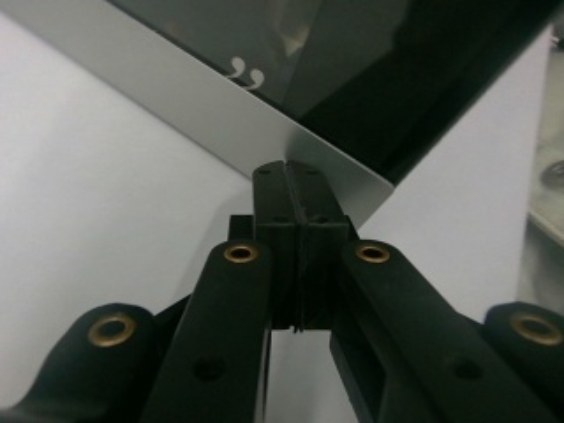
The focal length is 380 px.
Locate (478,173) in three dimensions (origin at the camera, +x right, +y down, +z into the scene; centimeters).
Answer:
(6.6, -1.3, 13.3)

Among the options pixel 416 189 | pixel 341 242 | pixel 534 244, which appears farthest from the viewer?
pixel 534 244

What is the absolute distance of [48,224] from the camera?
104 mm

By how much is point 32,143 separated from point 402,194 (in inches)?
4.58

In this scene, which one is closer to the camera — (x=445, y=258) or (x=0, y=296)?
(x=0, y=296)

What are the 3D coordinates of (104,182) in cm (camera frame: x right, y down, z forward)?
(-5.3, -0.9, 11.1)

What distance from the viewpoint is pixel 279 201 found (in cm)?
8.8

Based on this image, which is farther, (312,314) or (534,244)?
(534,244)

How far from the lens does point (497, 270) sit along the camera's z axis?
0.399 ft

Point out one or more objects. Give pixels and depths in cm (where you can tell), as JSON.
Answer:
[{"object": "dark glass", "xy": [399, 71]}, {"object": "button", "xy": [563, 175], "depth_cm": 18.5}]

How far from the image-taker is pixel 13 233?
0.332 ft

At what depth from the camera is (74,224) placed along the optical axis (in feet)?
0.344

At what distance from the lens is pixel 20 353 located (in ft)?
0.300

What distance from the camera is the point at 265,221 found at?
8.1cm

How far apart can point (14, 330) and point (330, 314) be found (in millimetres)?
79

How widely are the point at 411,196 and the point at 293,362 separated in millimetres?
64

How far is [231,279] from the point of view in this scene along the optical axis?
68 mm

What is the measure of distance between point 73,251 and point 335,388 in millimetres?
80
